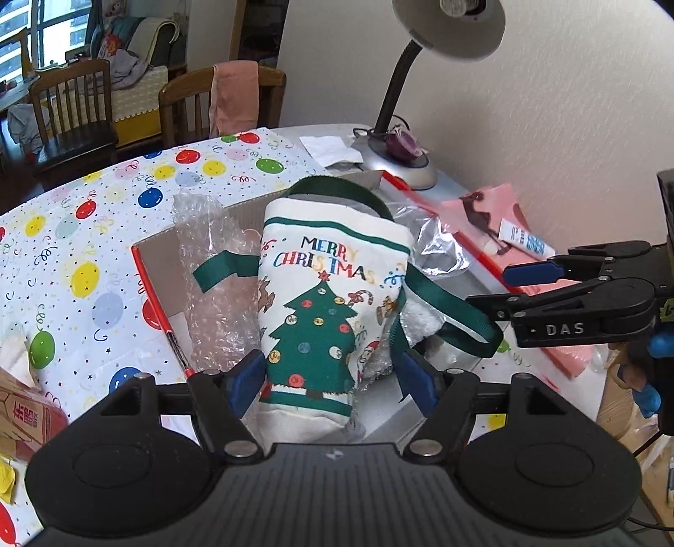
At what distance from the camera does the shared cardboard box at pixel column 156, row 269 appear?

about 22.5 centimeters

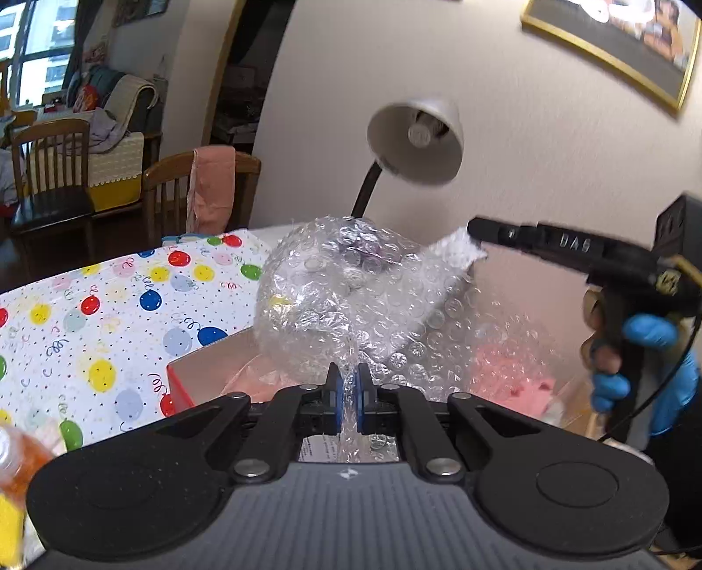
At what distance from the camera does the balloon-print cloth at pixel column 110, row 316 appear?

about 39.2 centimeters

